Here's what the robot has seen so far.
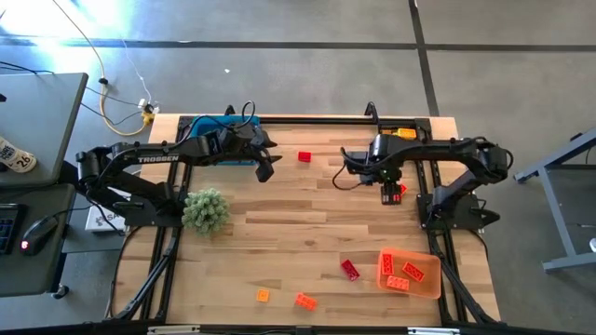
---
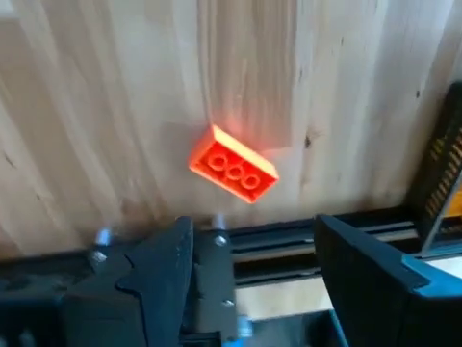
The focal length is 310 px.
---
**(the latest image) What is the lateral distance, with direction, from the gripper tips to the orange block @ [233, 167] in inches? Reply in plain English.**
Close to 0.2 inches to the left.

